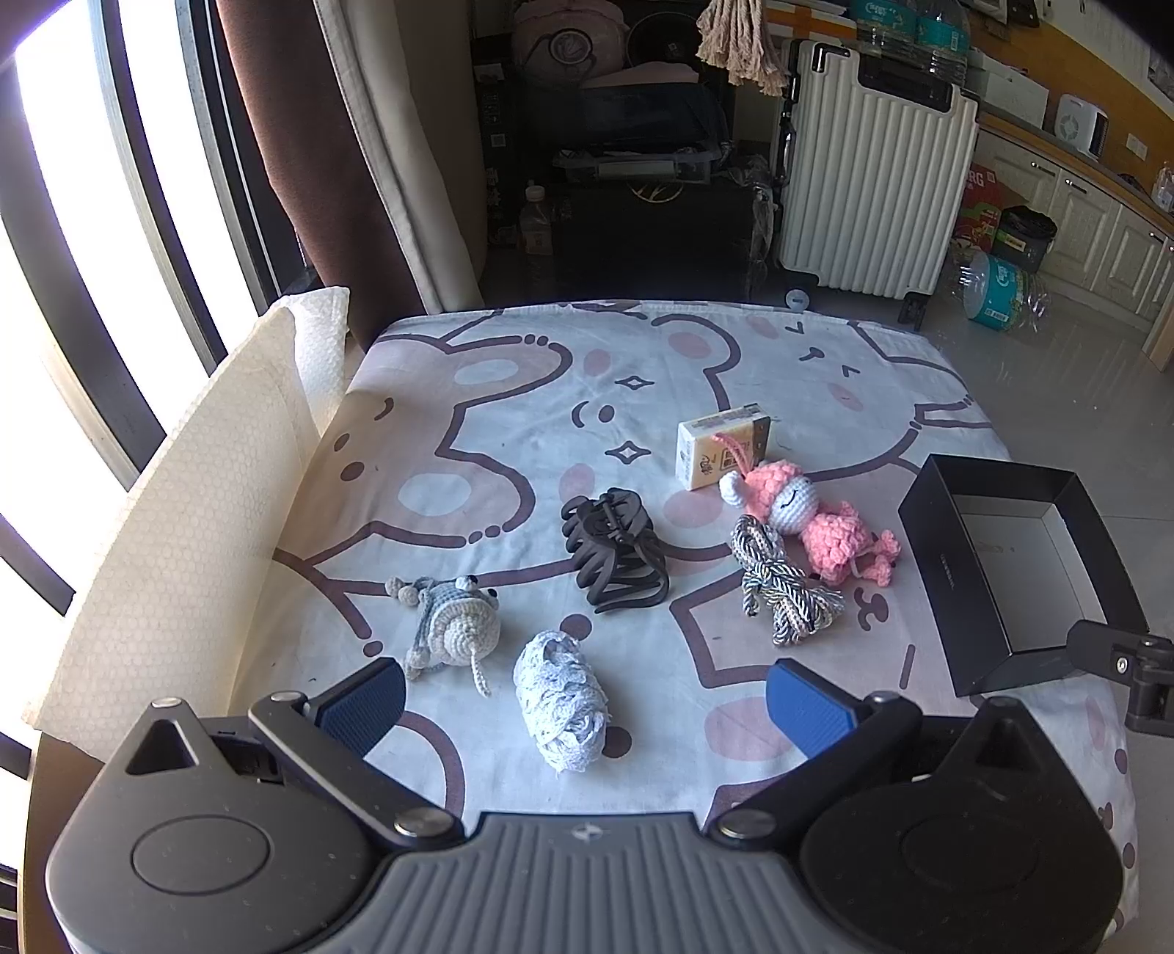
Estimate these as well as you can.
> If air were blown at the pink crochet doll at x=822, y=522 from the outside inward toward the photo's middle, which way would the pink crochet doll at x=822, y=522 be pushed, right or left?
Left.
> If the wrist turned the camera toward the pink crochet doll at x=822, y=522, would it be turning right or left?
Right.
